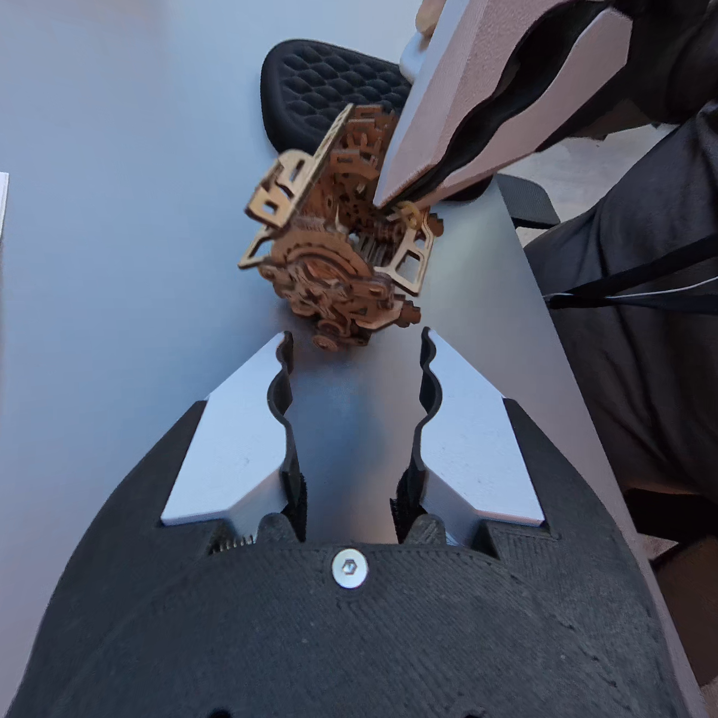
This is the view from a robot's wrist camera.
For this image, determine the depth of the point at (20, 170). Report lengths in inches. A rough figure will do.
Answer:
Approximately 6 inches
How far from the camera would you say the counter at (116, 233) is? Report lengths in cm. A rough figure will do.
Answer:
Approximately 15 centimeters
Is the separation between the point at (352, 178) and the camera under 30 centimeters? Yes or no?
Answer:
Yes
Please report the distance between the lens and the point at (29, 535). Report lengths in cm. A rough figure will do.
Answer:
Approximately 10 centimeters
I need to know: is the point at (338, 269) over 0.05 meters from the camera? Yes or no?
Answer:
Yes
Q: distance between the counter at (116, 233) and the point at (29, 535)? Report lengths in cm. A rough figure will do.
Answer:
Approximately 13 centimeters
